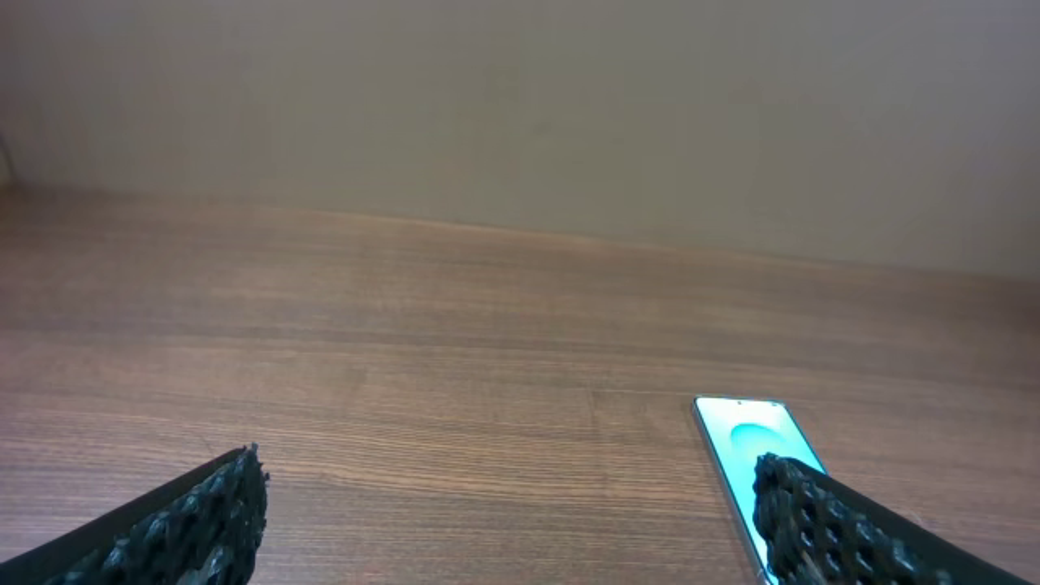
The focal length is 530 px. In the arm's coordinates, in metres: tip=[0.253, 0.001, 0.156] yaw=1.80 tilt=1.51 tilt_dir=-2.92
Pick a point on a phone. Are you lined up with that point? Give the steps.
Phone: at (749, 428)
Where the gripper would land, going straight down: below the image
Offset right in the image ≈ 0.177 m
Offset up in the image ≈ 0.202 m
Image right, in the arm's axes = (cos(yaw), sin(yaw)) = (cos(1.80), sin(1.80)) = (-0.227, 0.974)
Image up, in the arm's axes = (-sin(yaw), cos(yaw)) = (-0.974, -0.227)
Move = offset right × image right + offset up × image up = 0.177 × (-0.227, 0.974) + 0.202 × (-0.974, -0.227) = (-0.237, 0.127) m
New position = tip + move = (0.253, 0.001) + (-0.237, 0.127) = (0.016, 0.128) m
Distance to move = √((-0.237)² + 0.127²) = 0.269 m
Lined up (within 0.02 m)? 0.269 ≥ 0.02, so no
